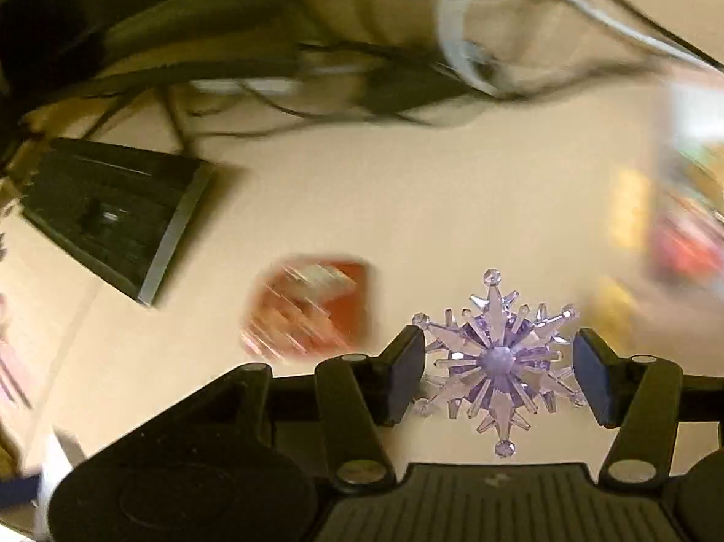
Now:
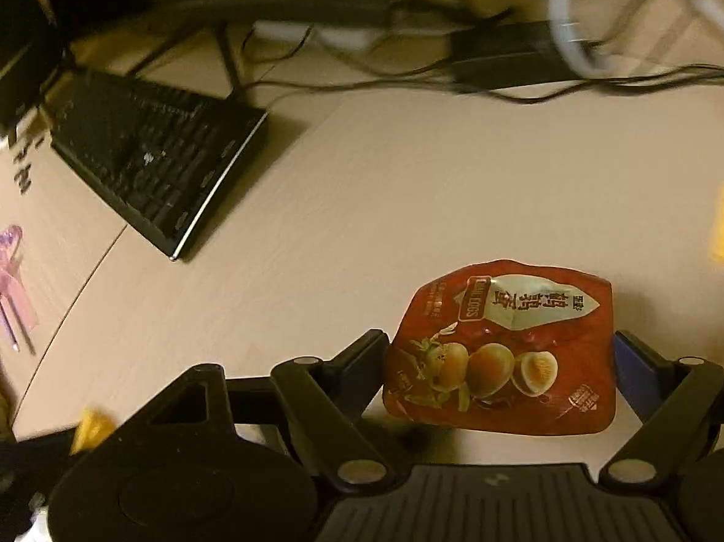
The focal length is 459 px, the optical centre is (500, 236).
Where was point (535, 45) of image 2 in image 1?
[438, 69]
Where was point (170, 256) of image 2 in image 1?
[139, 302]
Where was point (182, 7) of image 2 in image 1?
[123, 73]
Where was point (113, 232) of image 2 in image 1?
[87, 288]
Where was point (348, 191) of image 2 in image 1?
[285, 226]
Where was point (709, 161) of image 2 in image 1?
[609, 154]
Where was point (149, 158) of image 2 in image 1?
[110, 216]
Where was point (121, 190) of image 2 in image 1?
[90, 248]
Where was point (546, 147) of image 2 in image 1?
[455, 163]
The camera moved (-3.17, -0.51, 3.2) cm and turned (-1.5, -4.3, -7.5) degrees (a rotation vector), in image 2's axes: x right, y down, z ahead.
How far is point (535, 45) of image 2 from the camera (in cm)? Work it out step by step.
In image 1: (438, 69)
Lens distortion: too large to triangulate
Depth by eye ~ 33.4 cm
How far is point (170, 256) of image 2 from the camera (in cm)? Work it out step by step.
In image 1: (139, 302)
Lens distortion: too large to triangulate
Depth by eye ~ 26.5 cm
